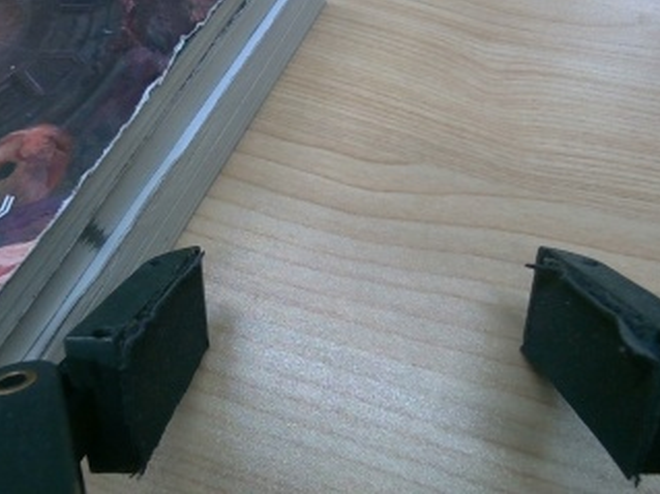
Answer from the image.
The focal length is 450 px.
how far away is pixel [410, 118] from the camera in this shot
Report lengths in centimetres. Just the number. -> 13.7
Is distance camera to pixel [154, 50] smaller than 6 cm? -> No.
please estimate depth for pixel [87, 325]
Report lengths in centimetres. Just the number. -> 6.1
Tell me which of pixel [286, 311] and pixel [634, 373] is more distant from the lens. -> pixel [286, 311]
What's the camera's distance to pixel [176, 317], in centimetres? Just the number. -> 7.4
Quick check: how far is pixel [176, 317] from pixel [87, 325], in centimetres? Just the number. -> 1.5
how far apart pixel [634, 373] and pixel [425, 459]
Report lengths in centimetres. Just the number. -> 4.4
